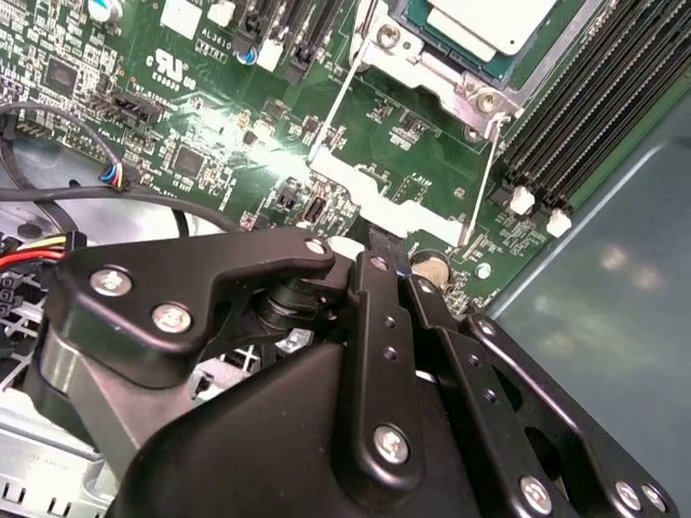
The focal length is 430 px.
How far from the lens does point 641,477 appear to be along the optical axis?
0.297ft

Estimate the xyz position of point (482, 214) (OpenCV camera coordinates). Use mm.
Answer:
(64, -19, 197)

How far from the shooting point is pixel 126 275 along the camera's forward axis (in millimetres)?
74

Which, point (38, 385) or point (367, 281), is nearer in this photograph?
point (38, 385)

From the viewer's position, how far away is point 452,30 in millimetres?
154

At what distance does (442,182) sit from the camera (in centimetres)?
19.0

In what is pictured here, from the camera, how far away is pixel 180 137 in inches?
7.24

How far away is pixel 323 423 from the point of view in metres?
0.071

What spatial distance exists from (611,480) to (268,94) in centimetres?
16.6

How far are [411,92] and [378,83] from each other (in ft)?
0.046

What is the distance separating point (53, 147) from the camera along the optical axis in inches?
7.89

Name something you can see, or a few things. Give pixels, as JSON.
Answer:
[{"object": "cpu cover", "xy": [374, 195]}]

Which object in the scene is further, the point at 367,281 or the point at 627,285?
the point at 627,285

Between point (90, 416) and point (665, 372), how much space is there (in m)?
0.253

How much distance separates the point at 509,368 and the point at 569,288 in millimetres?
90

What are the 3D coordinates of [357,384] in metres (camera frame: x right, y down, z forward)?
(0.002, 0.022, 0.074)

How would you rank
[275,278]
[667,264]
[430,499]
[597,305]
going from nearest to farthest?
[430,499] < [275,278] < [667,264] < [597,305]

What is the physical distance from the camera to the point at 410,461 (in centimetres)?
6.3
